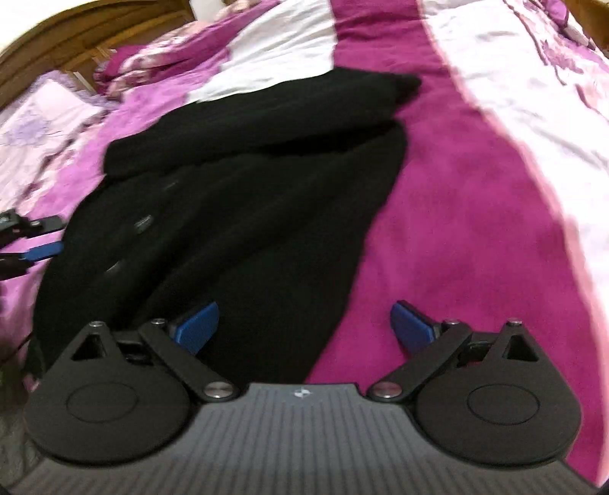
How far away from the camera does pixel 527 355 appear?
6.4 centimetres

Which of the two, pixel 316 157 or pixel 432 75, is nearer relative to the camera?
pixel 316 157

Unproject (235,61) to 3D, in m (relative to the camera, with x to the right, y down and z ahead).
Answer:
(-0.172, -0.441, 0.585)

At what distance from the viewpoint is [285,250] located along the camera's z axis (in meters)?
0.181

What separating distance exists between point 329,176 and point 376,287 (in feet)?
0.310

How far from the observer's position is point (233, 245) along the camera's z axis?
18.1cm

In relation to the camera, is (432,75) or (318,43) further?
(318,43)

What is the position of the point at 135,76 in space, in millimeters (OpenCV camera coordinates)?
(-637, -617, 793)

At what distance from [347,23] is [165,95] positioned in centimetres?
46.4

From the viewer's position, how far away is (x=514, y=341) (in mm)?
72

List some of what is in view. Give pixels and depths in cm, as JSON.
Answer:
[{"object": "black garment", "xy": [244, 183], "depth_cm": 23.7}]

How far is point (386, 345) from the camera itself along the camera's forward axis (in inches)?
5.22

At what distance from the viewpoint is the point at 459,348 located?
0.073 m

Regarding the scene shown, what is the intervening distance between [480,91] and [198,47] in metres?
0.800

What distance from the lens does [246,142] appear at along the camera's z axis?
28.4cm

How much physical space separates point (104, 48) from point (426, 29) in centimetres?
148.2

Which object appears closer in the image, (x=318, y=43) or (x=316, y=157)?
(x=316, y=157)

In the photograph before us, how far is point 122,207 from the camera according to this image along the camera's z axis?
0.278m
